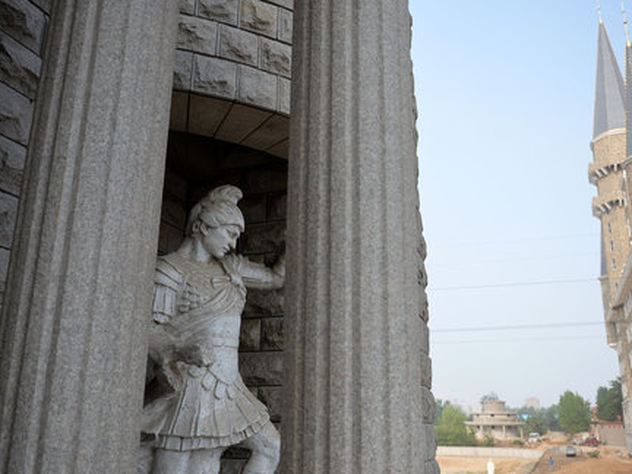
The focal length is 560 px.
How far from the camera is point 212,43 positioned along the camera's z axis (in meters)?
5.50

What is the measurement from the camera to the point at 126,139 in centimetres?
270

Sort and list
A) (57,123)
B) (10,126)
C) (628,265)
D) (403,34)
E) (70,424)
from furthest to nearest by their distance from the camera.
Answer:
(628,265)
(10,126)
(403,34)
(57,123)
(70,424)

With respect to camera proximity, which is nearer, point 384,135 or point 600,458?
point 384,135

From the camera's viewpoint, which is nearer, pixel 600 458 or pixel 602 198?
pixel 600 458

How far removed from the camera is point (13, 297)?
2403mm

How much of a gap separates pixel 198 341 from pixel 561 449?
237ft

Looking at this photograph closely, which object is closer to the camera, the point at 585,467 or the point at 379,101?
the point at 379,101

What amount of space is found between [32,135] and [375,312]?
1815 mm

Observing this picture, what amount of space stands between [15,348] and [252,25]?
4349mm

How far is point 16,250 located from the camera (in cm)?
250

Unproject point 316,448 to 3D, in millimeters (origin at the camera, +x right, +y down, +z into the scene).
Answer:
(4, 918, 2413)

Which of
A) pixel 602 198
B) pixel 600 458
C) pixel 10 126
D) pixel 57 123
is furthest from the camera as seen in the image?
pixel 602 198

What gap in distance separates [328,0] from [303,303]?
1.71 m

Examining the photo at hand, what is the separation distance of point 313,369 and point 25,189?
1541 millimetres

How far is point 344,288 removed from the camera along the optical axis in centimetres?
258

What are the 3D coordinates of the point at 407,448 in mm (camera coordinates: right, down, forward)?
(405, 935, 2445)

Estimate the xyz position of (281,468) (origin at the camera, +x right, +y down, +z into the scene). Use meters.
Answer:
(-0.15, 1.05, 2.51)

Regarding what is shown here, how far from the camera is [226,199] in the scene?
440 cm

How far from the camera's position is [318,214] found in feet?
9.04

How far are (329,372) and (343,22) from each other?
1.87m

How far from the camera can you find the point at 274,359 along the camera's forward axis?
19.3 feet

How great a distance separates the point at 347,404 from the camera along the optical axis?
2434mm
